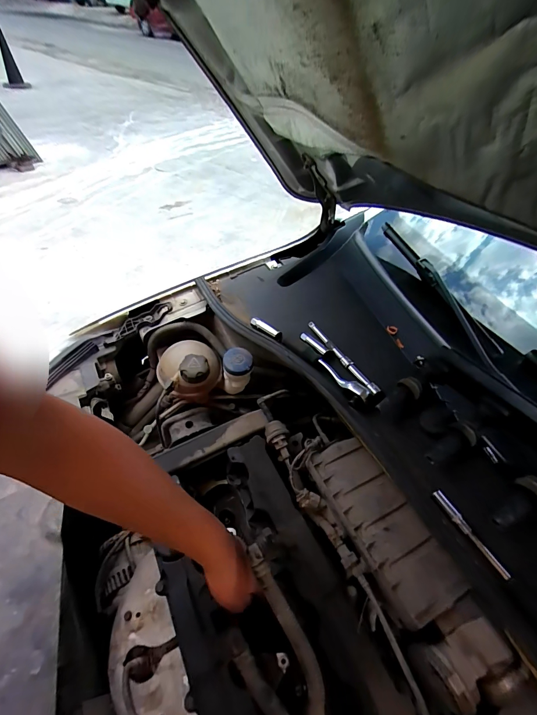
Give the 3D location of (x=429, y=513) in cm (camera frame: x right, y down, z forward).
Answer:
(18.9, 18.4, 39.0)

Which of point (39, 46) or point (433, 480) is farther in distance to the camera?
point (39, 46)

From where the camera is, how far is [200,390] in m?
0.677

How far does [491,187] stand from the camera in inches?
11.56

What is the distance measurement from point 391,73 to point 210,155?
188.3cm

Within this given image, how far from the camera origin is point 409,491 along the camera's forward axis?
0.414 m

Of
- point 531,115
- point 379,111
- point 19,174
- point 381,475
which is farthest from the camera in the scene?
point 19,174

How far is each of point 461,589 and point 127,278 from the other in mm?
1772

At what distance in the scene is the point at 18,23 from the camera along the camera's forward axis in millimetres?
1343

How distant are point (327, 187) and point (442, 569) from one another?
0.657m

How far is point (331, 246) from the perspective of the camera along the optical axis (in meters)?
0.746

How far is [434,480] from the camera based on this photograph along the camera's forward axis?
39.9 centimetres

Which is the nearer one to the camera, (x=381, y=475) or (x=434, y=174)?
(x=434, y=174)

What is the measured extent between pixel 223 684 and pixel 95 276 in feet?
6.039

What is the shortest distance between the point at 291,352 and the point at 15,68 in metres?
2.125

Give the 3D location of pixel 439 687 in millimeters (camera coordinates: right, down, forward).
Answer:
(192, 372, 369)

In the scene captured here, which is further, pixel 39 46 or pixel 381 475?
pixel 39 46

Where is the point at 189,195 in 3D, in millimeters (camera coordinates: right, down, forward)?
(-447, -915, 1896)

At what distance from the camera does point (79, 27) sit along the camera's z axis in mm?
1105

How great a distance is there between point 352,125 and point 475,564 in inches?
19.59

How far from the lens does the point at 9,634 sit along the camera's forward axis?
1.253 ft

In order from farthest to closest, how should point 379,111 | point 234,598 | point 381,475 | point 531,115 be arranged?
point 381,475, point 234,598, point 379,111, point 531,115

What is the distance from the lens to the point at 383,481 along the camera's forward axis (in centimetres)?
49.1
